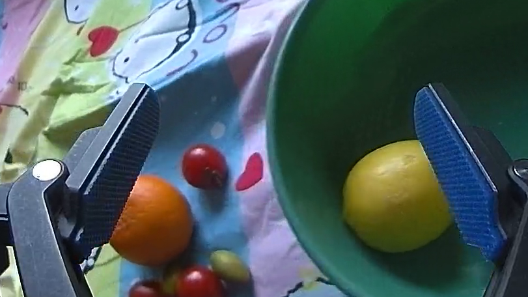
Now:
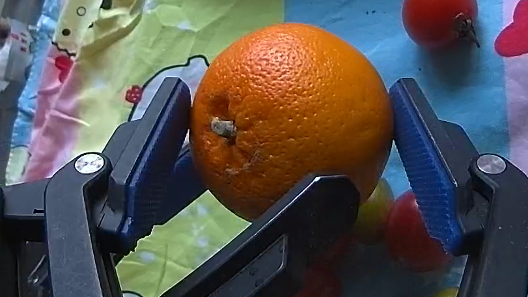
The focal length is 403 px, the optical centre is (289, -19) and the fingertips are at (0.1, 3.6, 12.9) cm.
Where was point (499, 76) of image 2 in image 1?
[237, 202]
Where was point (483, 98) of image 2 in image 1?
[231, 214]
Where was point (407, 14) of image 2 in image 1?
[183, 170]
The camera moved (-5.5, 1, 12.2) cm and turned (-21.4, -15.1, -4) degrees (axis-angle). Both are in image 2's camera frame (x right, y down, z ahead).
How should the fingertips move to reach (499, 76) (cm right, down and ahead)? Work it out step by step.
In image 1: (237, 202)
Lens distortion: too large to triangulate
Depth by eye ≈ 13.9 cm
Right of the camera ≈ 8.2 cm
Down from the camera ≈ 3.7 cm
From the fingertips = (right, down, depth) − fingertips = (8.2, 3.7, 13.9) − (0.1, 3.6, 12.9) = (8.1, 0.1, 1.0) cm
Between the fingers? no
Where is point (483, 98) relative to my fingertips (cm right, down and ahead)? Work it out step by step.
In image 1: (231, 214)
Lens distortion: too large to triangulate
Depth by eye ≈ 14.1 cm
Right of the camera ≈ 7.7 cm
Down from the camera ≈ 4.6 cm
From the fingertips = (right, down, depth) − fingertips = (7.7, 4.6, 14.1) − (0.1, 3.6, 12.9) = (7.6, 1.0, 1.2) cm
Between the fingers? no
